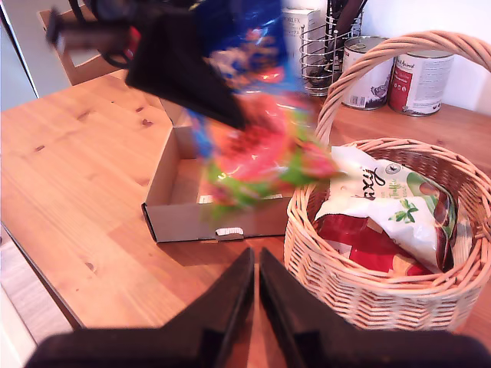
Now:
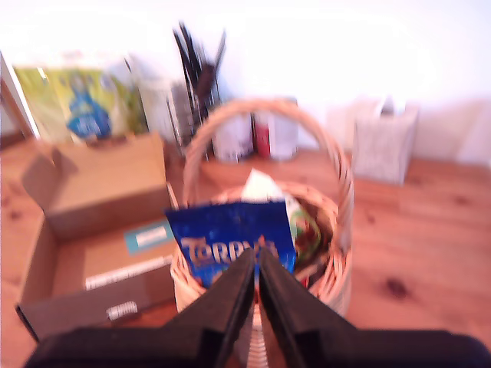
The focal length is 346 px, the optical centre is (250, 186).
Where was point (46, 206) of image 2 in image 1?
[175, 121]
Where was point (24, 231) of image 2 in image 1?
[154, 139]
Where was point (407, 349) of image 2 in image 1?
on the gripper
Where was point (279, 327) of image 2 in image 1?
on the gripper
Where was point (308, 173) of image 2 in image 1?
[448, 136]
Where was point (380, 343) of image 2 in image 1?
on the gripper
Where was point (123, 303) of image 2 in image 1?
[230, 228]
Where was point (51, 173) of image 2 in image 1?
hidden
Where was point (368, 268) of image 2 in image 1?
out of view
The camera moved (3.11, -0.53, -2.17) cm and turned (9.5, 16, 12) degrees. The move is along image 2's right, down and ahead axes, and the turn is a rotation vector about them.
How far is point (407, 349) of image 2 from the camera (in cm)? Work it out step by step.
Same point in image 1: it moves with the camera, so can't triangulate
Depth by eye ≈ 5.3 cm
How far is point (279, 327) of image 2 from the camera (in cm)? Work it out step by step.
Same point in image 1: it moves with the camera, so can't triangulate
Depth by eye ≈ 8.7 cm
